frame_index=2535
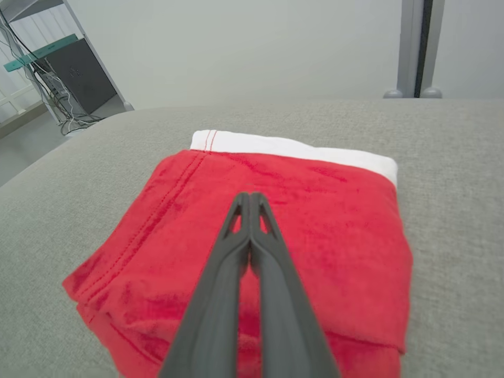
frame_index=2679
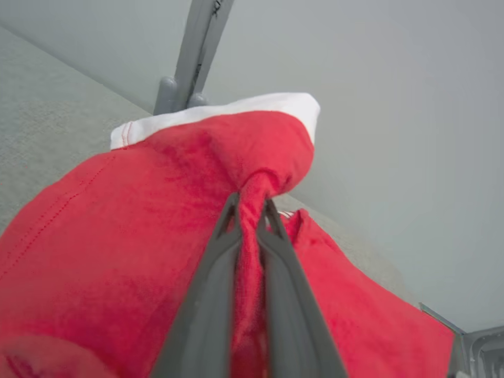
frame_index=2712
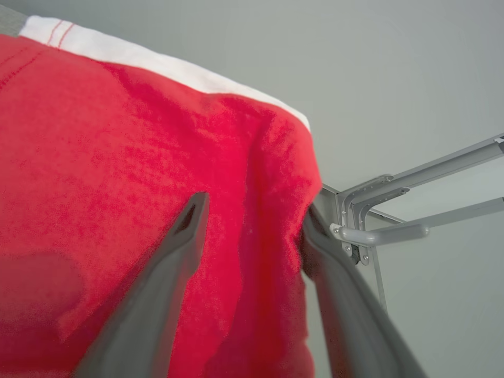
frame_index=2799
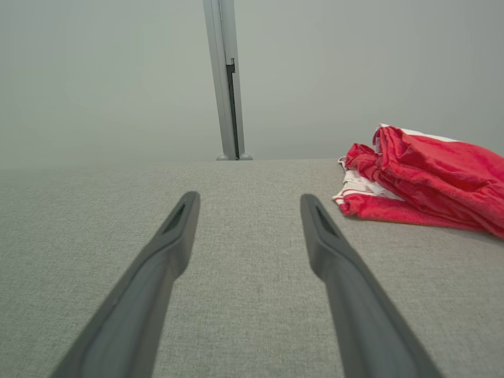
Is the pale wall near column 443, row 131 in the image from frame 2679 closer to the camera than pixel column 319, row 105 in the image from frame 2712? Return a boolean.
True
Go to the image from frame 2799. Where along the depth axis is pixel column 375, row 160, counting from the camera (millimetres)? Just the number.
340
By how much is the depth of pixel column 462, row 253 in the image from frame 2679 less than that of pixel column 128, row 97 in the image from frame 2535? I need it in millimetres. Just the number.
415
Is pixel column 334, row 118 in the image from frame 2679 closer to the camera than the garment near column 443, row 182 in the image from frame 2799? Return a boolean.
False
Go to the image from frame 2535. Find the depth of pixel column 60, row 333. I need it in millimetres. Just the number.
174
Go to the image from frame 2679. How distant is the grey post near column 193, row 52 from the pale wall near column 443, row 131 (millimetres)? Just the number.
471
